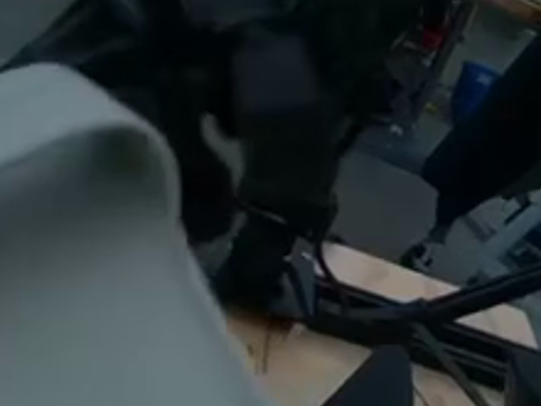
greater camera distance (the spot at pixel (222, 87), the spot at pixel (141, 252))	spot at pixel (222, 87)
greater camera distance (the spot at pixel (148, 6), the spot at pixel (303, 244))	spot at pixel (303, 244)
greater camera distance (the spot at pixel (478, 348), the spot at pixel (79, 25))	spot at pixel (478, 348)
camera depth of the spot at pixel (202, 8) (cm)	35.5
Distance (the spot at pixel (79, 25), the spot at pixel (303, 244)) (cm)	48.8
